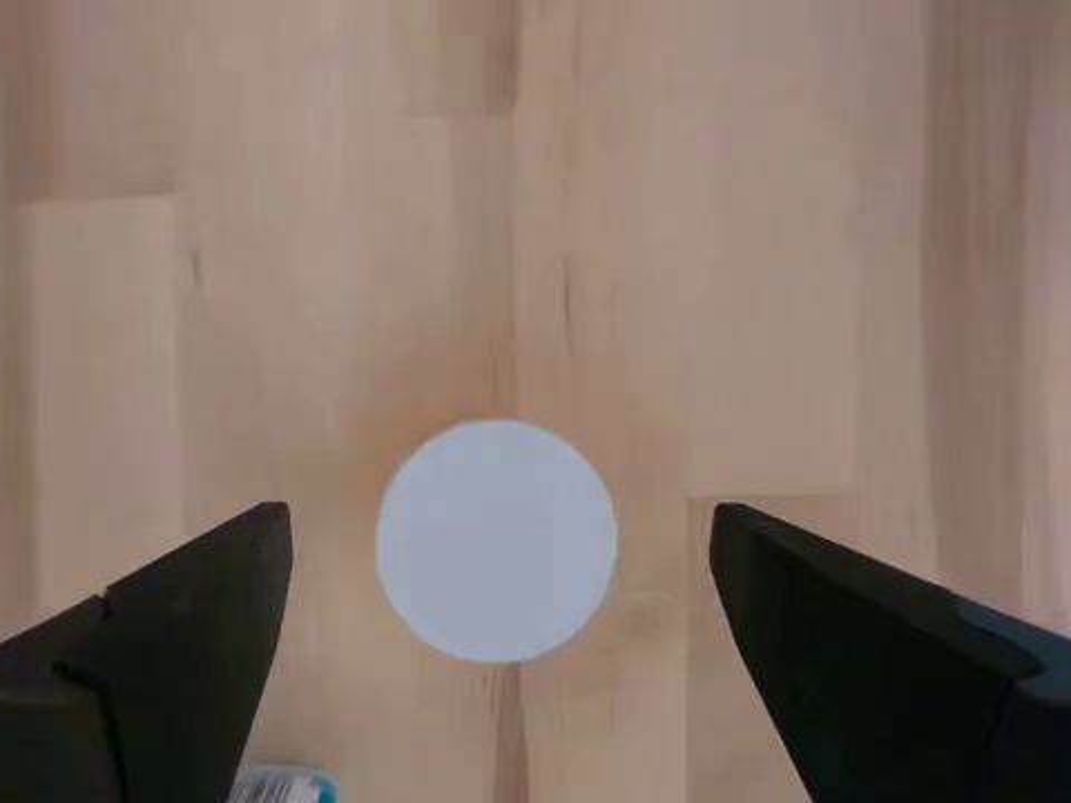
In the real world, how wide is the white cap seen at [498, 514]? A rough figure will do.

4cm or so.

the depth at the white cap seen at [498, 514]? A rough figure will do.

Roughly 13cm from the viewpoint.

